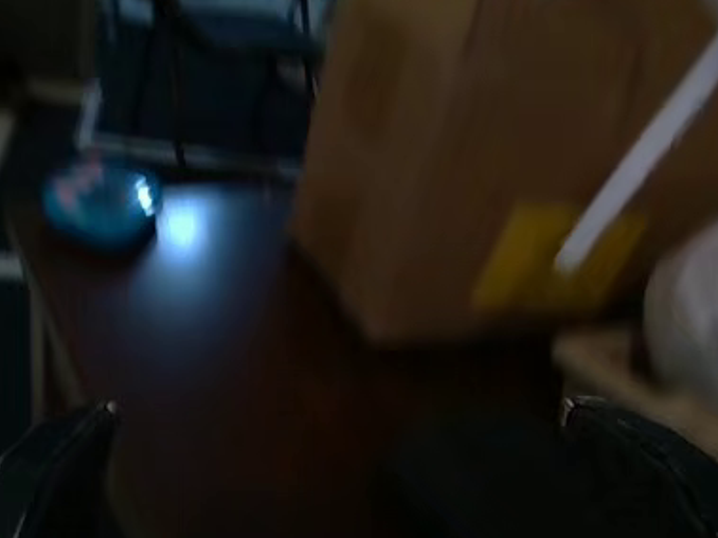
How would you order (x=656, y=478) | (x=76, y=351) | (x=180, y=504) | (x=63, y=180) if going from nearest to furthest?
(x=656, y=478)
(x=180, y=504)
(x=76, y=351)
(x=63, y=180)

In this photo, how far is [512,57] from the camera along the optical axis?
14.14 inches

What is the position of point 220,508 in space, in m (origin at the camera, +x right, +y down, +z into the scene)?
(-0.060, 0.104, 0.318)

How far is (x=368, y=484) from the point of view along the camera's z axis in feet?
1.158

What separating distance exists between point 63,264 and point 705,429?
0.346 metres

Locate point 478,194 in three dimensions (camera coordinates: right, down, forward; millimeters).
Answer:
(59, -37, 393)

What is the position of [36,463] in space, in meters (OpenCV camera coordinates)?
(-0.036, 0.022, 0.081)

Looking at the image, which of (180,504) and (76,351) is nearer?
(180,504)

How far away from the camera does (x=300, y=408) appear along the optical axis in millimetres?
383

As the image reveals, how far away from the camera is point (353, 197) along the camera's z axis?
435 millimetres

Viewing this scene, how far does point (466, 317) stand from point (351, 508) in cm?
14.6

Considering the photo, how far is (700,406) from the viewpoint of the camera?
351 mm

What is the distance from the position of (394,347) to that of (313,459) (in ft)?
0.359

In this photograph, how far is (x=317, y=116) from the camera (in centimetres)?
47.2

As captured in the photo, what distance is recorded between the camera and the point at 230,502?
321mm

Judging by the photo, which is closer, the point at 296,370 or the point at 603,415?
the point at 603,415

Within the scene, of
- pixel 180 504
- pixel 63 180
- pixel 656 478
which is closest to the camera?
pixel 656 478

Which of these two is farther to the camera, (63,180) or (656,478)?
(63,180)

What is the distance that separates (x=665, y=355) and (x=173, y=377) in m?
0.244

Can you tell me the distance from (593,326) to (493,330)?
2.84 inches

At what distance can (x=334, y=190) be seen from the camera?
0.455m

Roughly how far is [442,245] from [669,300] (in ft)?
0.367

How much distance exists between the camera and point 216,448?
0.346 metres
